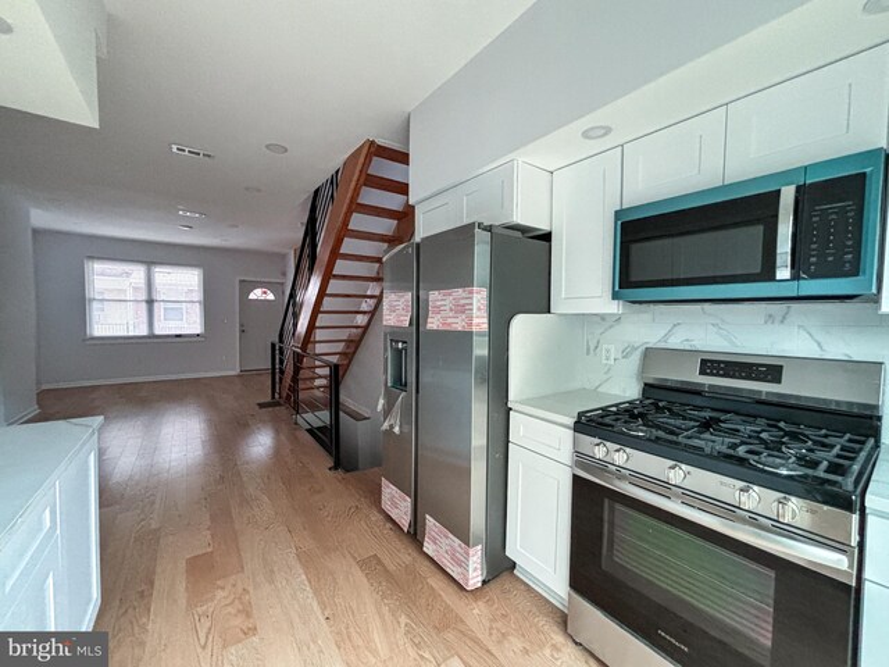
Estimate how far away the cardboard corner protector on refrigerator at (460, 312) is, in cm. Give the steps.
Endpoints: (427, 309), (488, 309)
Real size ≈ 30.3 cm
Apparent size = 488 - 427 = 61 px
Focal length ≈ 360 px
Distance from the camera = focal length · real size / apparent size = 360 · 30.3 / 61 = 178.8 cm
